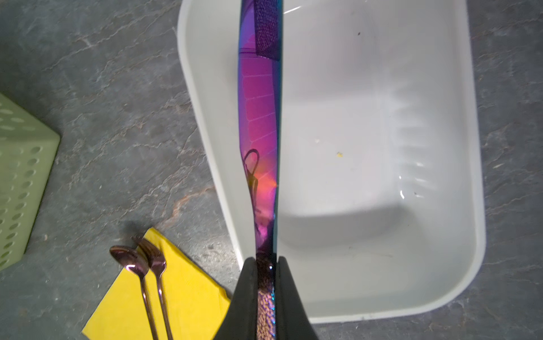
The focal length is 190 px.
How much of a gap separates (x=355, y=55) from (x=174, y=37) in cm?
17.3

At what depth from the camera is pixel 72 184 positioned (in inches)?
9.28

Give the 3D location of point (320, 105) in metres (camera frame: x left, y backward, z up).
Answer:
(-0.050, -0.178, 0.050)

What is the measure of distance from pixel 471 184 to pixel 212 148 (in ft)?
0.54

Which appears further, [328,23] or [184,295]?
[184,295]

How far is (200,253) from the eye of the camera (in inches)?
8.94

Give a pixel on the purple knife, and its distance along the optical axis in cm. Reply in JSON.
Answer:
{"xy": [260, 118], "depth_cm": 7.3}

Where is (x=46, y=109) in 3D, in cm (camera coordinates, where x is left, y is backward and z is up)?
(25.8, -22.2, 5.8)

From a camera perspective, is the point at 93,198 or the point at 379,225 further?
the point at 93,198

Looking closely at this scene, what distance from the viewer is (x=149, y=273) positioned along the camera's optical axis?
0.784 ft

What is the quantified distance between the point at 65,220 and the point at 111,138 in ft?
0.43

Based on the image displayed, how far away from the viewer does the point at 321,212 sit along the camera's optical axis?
196 mm

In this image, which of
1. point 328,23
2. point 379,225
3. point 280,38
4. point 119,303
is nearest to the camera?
point 280,38

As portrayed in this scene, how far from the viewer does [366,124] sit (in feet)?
0.57

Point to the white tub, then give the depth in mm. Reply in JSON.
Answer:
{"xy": [211, 118], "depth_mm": 135}

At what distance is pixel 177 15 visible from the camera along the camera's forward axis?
185 mm

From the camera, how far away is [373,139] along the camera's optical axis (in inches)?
6.95

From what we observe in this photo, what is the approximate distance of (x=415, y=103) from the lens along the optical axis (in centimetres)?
16.1

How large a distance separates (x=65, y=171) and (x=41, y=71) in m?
0.11
